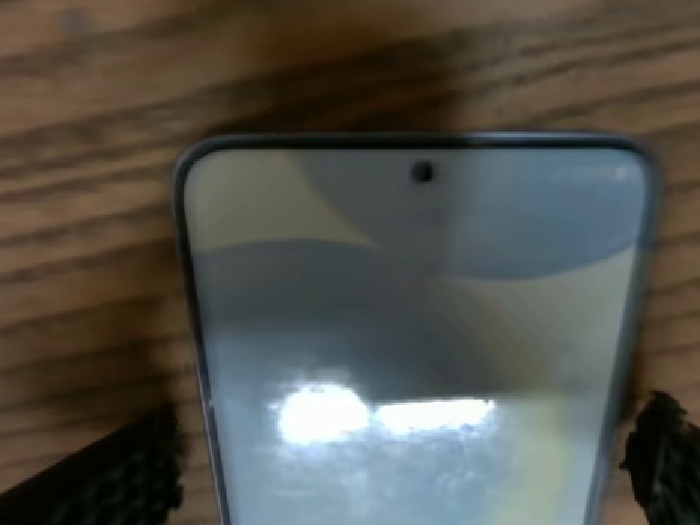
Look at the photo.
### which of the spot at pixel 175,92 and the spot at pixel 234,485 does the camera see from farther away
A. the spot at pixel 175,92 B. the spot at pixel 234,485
B. the spot at pixel 234,485

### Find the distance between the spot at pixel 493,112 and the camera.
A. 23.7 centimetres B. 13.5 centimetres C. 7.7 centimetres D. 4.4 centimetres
C. 7.7 centimetres

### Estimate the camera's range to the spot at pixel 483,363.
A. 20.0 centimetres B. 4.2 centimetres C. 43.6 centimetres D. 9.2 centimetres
D. 9.2 centimetres

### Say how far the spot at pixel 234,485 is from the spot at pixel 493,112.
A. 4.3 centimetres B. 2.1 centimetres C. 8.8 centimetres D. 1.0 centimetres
C. 8.8 centimetres

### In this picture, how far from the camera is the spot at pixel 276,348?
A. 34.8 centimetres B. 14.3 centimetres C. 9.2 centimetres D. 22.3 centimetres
C. 9.2 centimetres

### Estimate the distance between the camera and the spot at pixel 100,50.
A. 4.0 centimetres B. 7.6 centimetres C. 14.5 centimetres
B. 7.6 centimetres

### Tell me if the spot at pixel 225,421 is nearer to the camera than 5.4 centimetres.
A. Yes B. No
B. No

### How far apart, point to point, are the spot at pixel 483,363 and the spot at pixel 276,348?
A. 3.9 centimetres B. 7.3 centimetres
A. 3.9 centimetres

